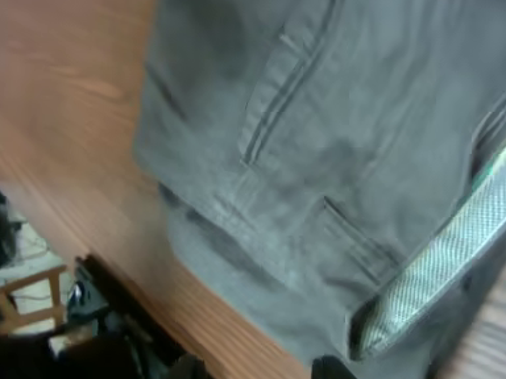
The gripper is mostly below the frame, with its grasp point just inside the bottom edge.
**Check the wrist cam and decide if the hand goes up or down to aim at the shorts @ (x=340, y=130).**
up

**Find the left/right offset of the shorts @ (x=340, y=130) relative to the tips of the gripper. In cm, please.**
4.6cm right

